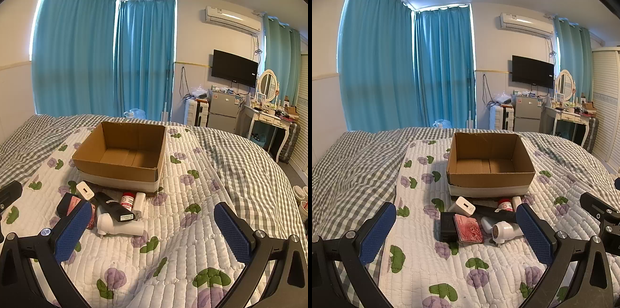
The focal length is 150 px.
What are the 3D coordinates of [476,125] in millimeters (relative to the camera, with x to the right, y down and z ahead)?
(174, -457, 2352)

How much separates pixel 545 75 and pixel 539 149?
193.9 centimetres

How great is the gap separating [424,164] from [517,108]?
1.67 m

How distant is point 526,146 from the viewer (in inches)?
23.76

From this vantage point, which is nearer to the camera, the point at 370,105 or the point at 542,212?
the point at 542,212

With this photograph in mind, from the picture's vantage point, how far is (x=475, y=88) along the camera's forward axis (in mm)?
2091

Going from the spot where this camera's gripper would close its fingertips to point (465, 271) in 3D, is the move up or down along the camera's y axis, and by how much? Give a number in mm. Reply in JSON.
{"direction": "down", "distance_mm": 173}

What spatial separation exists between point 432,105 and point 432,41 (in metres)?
1.13

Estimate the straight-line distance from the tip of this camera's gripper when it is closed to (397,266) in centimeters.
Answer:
14.7

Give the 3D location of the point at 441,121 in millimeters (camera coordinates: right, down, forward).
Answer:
(-376, -522, 2258)

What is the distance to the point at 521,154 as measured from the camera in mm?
424

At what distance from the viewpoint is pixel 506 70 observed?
189.4 cm

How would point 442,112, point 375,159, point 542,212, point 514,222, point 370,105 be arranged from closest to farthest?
point 514,222
point 542,212
point 375,159
point 370,105
point 442,112

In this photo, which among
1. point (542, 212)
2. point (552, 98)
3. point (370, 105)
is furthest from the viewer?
point (552, 98)

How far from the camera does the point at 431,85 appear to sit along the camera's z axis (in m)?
2.11

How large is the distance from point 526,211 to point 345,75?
50.82 inches

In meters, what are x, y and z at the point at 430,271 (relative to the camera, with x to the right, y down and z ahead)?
(-0.052, 0.181, 0.165)

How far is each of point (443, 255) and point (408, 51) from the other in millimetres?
2302

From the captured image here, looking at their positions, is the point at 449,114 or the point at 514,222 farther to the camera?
the point at 449,114

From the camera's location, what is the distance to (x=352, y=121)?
87.6 centimetres

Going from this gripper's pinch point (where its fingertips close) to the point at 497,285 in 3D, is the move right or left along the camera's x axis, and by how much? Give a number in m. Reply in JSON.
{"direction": "right", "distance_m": 0.068}

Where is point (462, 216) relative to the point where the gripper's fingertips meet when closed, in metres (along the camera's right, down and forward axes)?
(0.004, 0.096, 0.179)

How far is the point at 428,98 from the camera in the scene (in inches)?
86.47

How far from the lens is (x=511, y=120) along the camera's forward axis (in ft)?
6.04

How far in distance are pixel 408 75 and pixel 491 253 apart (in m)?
2.16

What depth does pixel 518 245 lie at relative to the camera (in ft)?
0.85

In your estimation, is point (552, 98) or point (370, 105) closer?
point (370, 105)
